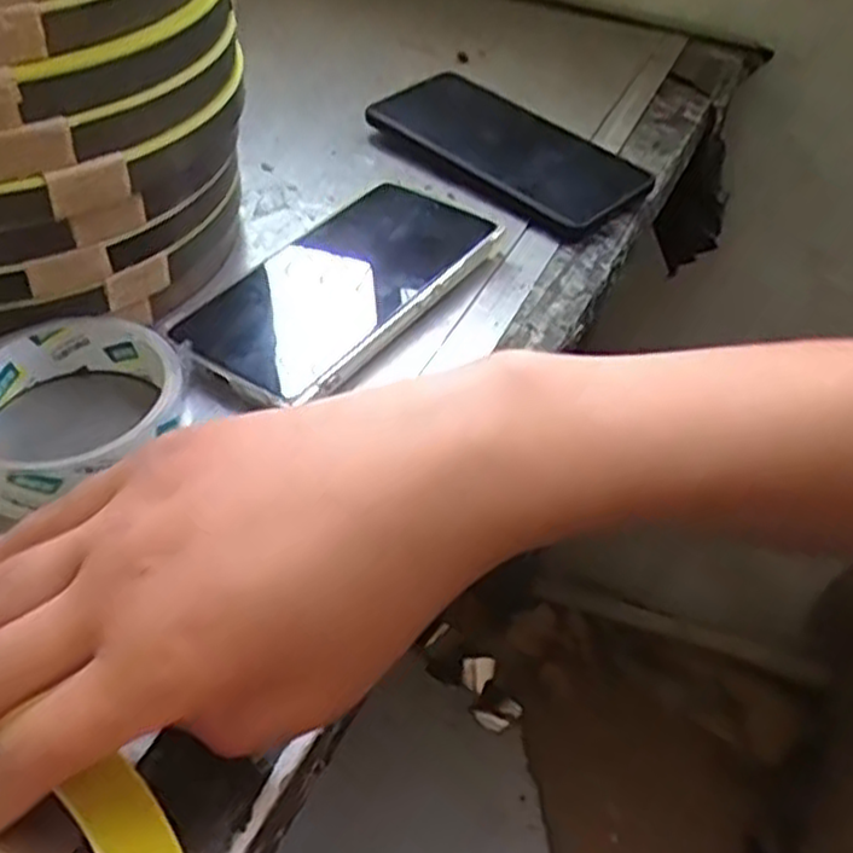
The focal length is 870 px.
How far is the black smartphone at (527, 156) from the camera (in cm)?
51.7
